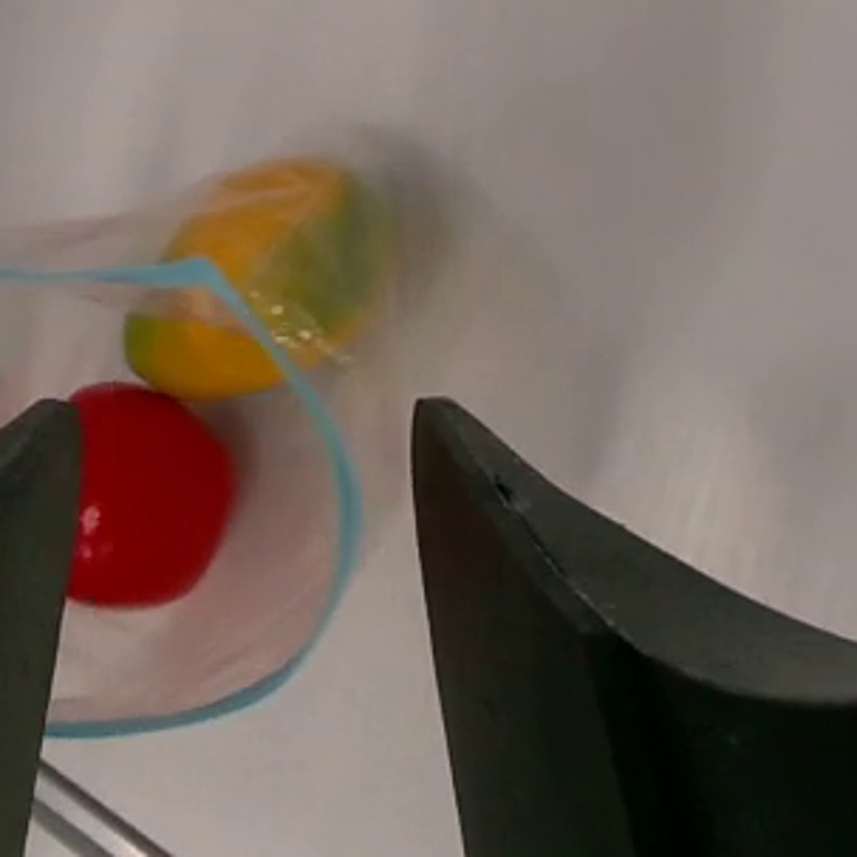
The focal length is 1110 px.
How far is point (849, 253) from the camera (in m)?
0.311
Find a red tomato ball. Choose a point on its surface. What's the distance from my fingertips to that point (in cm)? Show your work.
Where the fingertips would meet: at (243, 417), depth ~ 14.9 cm
Red tomato ball: at (154, 504), depth ~ 37.3 cm
Forward = object depth - fingertip depth = 37.3 - 14.9 = 22.4 cm
Right of the fingertips ~ -3.6 cm
Down from the fingertips ~ 6.0 cm
Distance = sqrt(forward**2 + right**2 + down**2) = sqrt(22.4**2 + (-3.6)**2 + 6.0**2) = 23.5 cm
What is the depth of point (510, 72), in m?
0.369
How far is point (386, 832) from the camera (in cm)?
37.7
